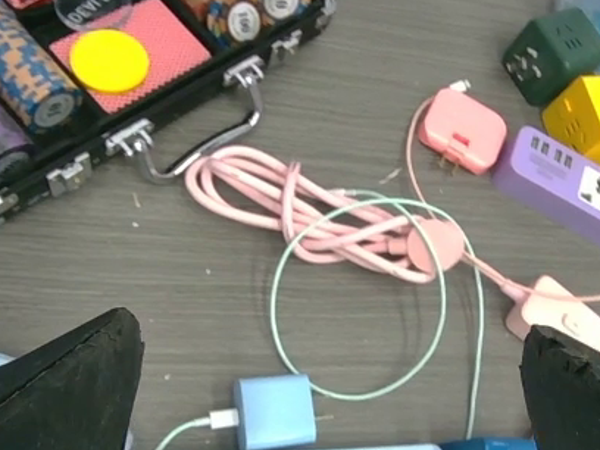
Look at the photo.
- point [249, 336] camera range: 41.0 cm
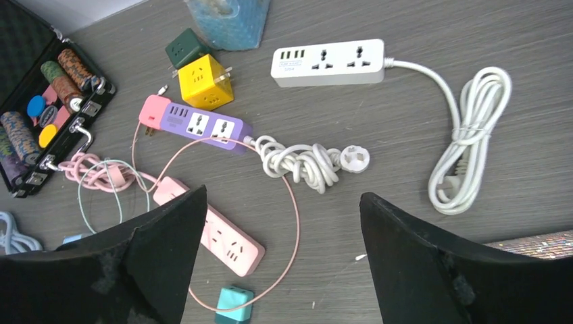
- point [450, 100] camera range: 35.1 cm
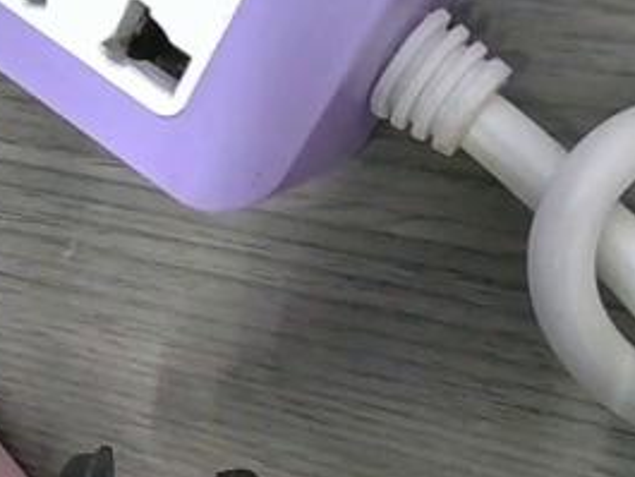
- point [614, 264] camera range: 12.0 cm
